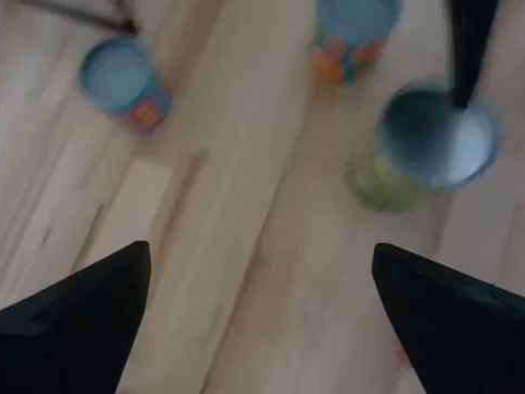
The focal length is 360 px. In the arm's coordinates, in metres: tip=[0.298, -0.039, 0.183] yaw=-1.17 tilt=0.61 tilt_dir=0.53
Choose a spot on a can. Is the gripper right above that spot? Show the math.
Can: at (120, 83)
Where the gripper would land: (270, 282)
Error right in the image ≈ -0.117 m
Error up in the image ≈ 0.156 m
Image right, in the arm's axes = (cos(yaw), sin(yaw)) = (cos(-1.17), sin(-1.17)) = (0.390, -0.921)
Image up, in the arm's axes = (-sin(yaw), cos(yaw)) = (0.921, 0.390)
Move = error right × image right + error up × image up = -0.117 × (0.390, -0.921) + 0.156 × (0.921, 0.390) = (0.098, 0.169) m
Goal = tip + move = (0.298, -0.039) + (0.098, 0.169) = (0.396, 0.130) m
Length of the move = √(0.098² + 0.169²) = 0.195 m
Lined up (within 0.02 m)? 0.195 ≥ 0.02, so no
